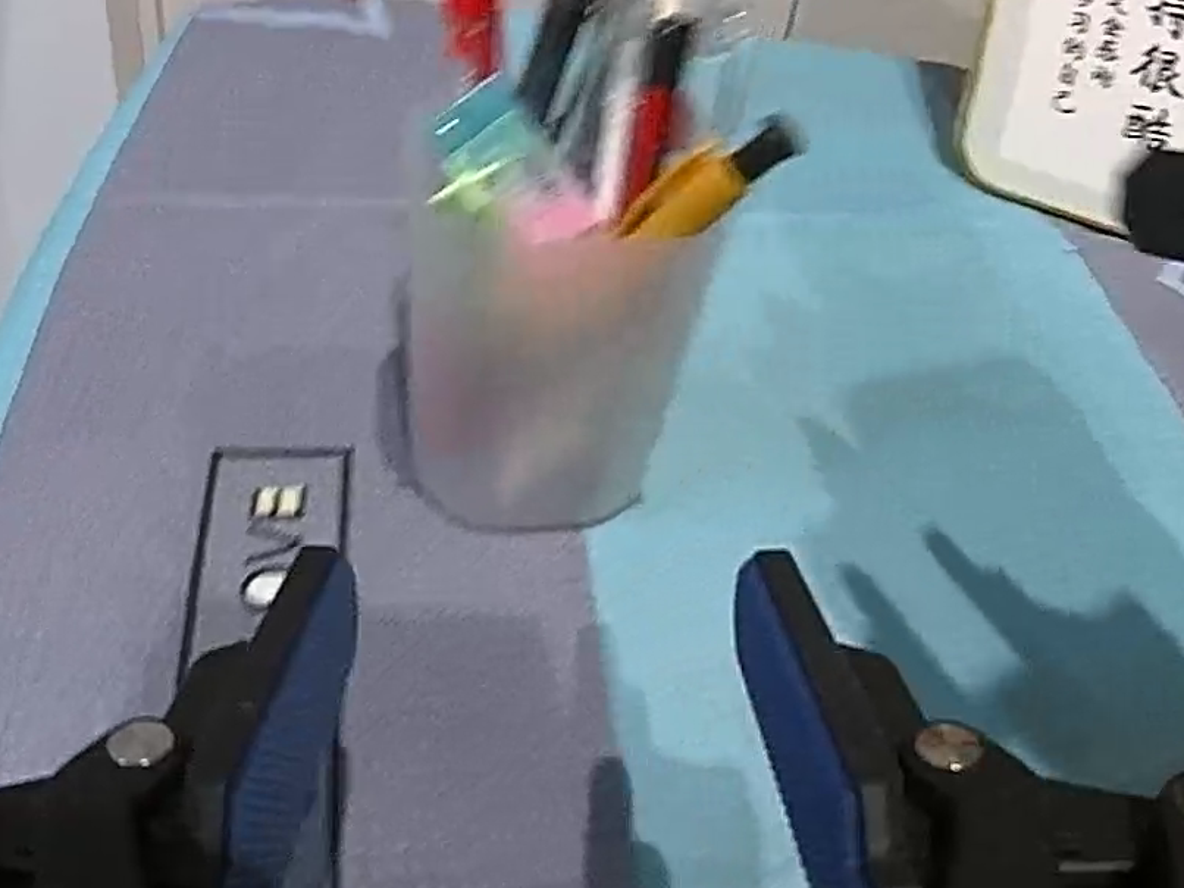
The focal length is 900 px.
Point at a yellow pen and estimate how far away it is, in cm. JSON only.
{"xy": [702, 181], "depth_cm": 16.8}
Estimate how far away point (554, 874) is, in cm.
16.6
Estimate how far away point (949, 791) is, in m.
0.067
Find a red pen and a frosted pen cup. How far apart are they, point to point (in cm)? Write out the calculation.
Red pen: at (670, 43), depth ≈ 19.4 cm
Frosted pen cup: at (539, 355), depth ≈ 18.8 cm
Offset across the image ≈ 7.6 cm
Depth offset = 19.4 − 18.8 = 0.6 cm
Total distance = √(offset across the image² + depth offset²) = √(7.6² + 0.6²) = 7.6 cm
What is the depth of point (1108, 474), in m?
0.274
